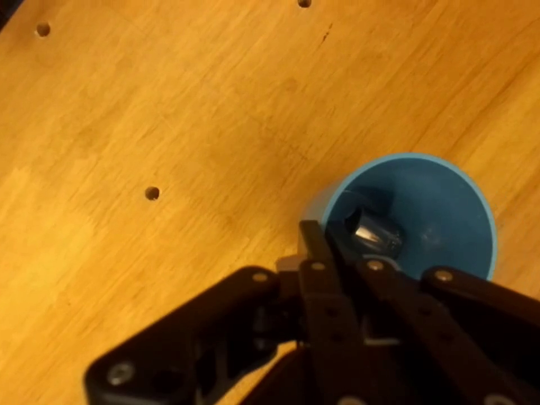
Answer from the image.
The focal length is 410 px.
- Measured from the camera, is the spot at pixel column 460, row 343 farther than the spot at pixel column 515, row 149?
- no
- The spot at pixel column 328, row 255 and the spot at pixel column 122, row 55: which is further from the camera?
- the spot at pixel column 122, row 55
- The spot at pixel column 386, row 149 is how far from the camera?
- 26.7 centimeters
